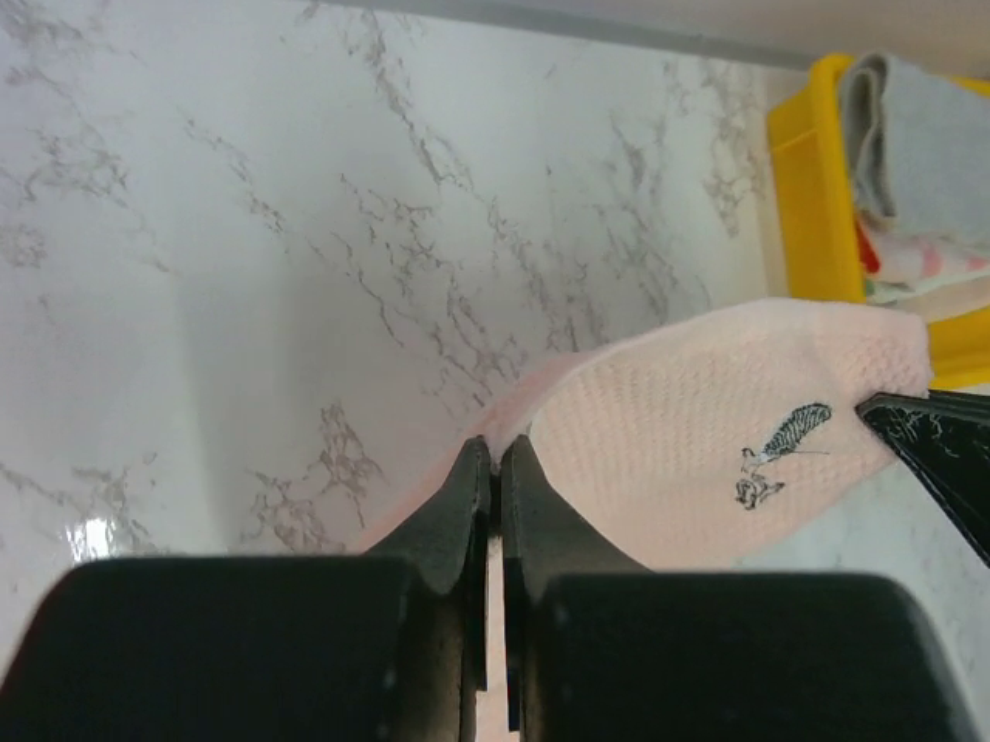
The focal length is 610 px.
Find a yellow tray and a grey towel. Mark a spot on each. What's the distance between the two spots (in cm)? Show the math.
Yellow tray: at (802, 124), depth ≈ 43.8 cm
Grey towel: at (916, 130), depth ≈ 43.1 cm
Offset in the image plane ≈ 8.0 cm
Depth offset = 43.8 - 43.1 = 0.7 cm
Straight-line distance = √(offset in the image plane² + depth offset²) = √(8.0² + 0.7²) = 8.0 cm
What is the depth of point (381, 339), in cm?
33.0
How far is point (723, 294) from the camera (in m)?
0.440
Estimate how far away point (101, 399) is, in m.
0.273
